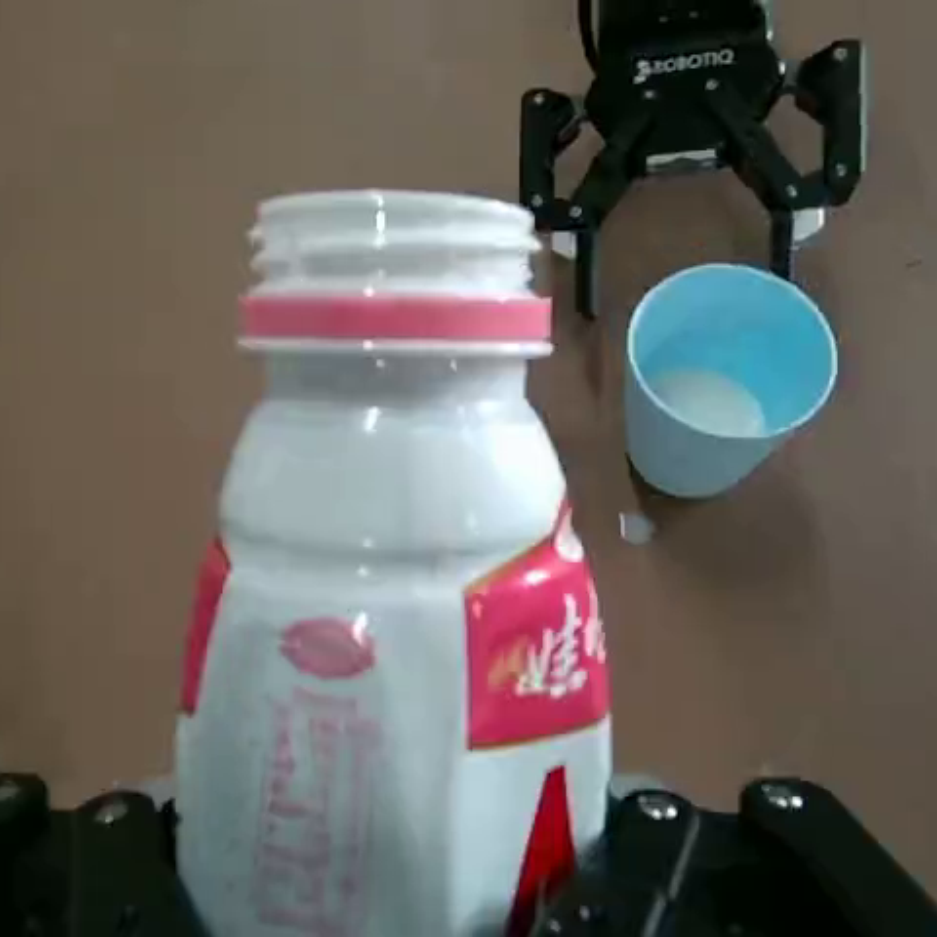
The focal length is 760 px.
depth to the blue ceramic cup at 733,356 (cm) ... 33
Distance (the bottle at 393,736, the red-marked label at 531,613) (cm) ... 2
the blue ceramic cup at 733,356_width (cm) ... 9
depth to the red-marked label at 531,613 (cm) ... 9
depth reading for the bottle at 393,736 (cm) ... 8
